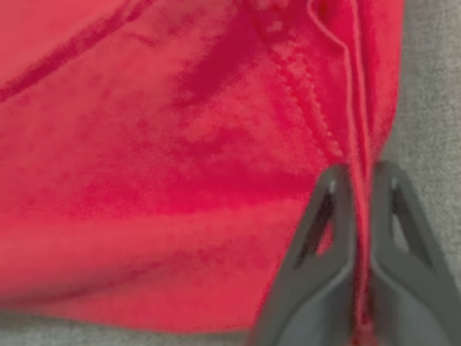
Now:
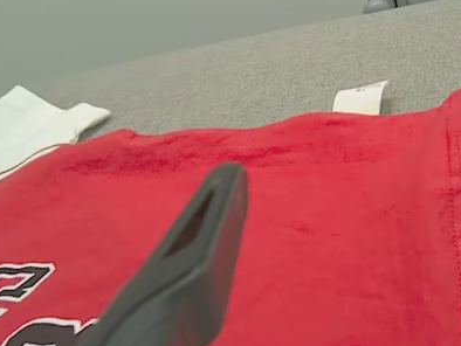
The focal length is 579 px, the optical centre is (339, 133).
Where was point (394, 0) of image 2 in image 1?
out of view
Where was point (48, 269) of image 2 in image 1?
out of view
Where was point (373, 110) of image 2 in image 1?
out of view
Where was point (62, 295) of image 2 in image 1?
out of view
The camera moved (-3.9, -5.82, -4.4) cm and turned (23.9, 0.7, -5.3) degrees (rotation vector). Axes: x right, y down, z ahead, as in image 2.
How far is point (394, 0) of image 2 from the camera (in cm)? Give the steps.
In image 1: out of view, so can't triangulate
Estimated depth ≈ 84.2 cm
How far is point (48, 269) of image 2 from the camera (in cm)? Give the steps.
In image 1: out of view, so can't triangulate
Estimated depth ≈ 29.4 cm
